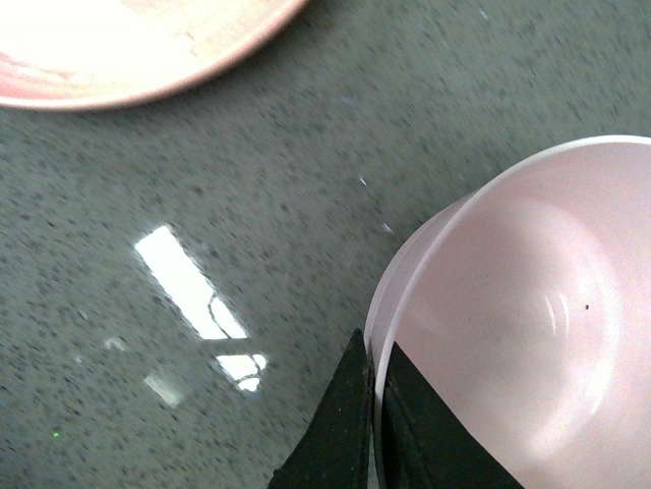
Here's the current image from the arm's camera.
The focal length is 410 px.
Question: For my depth test, please say which of the point at (361, 339) and the empty bowl @ (519, 317) is the farther object. Tell me briefly.
Answer: Looks like the empty bowl @ (519, 317).

Question: For my depth test, please say which of the point at (540, 401) and the point at (132, 128) is the farther object. Tell me briefly.
Answer: Looks like the point at (132, 128).

Question: For my depth test, please say which of the point at (97, 289) and the point at (412, 455) is the farther object. Tell me briefly.
Answer: Looks like the point at (97, 289).

Question: Could you work out the distance between the point at (412, 455) and the empty bowl @ (519, 317), in centimeters? Tell me briefly.
Answer: 9.8 cm

Question: How far does the camera sit from the point at (51, 418), in centimeters? Tell me briefly.
Answer: Estimated at 15.8 cm.

